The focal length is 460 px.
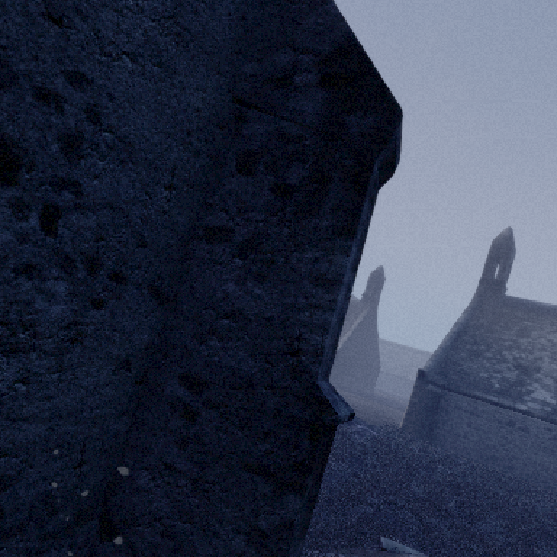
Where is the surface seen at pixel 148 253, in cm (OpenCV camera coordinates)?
(-81, -15, 283)

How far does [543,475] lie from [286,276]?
2225 cm

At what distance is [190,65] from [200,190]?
734 mm

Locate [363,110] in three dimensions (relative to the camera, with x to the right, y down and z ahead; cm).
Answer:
(51, -102, 302)

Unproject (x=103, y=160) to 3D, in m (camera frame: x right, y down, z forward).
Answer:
(-0.94, -0.62, 2.45)

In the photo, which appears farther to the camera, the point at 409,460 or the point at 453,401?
the point at 453,401

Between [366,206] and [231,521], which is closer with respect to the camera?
[231,521]

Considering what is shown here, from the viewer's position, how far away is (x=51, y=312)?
233 cm

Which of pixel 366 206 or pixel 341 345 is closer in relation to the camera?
pixel 366 206

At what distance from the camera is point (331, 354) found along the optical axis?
3176 millimetres

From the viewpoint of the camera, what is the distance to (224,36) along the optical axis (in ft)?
10.00

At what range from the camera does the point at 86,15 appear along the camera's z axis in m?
2.24

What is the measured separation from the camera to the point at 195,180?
10.0 feet

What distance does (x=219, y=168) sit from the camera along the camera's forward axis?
3.16 metres

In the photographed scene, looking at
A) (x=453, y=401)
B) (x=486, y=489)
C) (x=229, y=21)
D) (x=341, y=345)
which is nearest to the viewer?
(x=229, y=21)

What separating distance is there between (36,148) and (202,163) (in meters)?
1.14

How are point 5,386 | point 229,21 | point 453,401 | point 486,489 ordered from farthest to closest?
point 453,401 > point 486,489 > point 229,21 > point 5,386

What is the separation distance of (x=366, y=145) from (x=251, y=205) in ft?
2.60

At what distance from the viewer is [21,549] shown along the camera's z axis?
7.86 feet

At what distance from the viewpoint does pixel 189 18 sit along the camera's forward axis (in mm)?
2783

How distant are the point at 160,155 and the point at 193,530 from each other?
2.31m

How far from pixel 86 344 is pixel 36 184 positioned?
35.9 inches

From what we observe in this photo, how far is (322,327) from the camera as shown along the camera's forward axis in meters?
2.84
